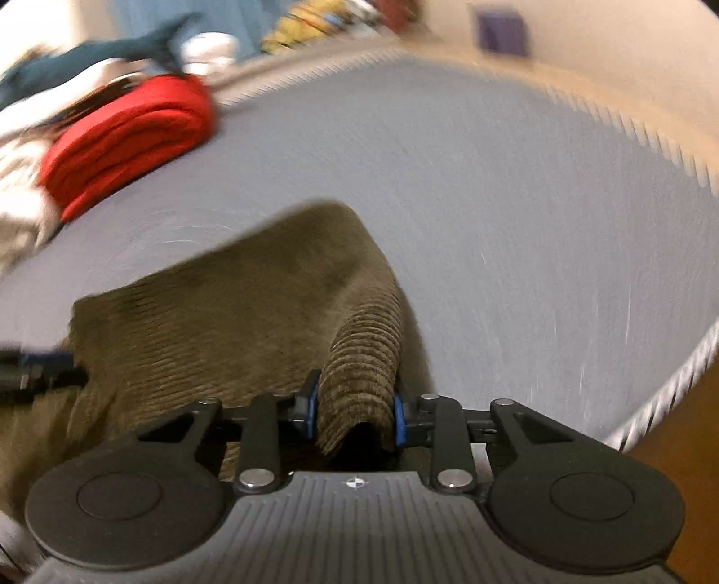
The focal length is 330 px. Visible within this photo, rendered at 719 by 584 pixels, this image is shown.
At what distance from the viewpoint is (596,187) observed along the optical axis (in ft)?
1.177

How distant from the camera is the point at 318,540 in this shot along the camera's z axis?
0.145 ft

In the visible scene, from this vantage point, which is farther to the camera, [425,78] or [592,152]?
[425,78]

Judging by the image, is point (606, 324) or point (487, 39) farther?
point (487, 39)

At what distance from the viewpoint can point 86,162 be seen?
645 millimetres

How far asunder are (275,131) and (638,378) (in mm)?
837

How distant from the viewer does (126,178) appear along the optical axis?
0.758m

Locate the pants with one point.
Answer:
(251,314)

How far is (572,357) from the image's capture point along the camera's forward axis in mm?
223

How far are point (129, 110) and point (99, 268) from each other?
48.3cm

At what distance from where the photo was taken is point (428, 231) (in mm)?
355

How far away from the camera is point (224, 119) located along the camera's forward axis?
3.311 feet

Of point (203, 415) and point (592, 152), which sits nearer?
point (203, 415)

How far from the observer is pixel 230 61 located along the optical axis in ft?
3.587

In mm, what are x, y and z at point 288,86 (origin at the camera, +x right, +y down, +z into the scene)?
(-285, -897, 1161)

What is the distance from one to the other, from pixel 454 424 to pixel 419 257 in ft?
0.870

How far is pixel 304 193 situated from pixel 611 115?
67.1cm

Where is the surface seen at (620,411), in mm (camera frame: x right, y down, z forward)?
(194, 80, 183)
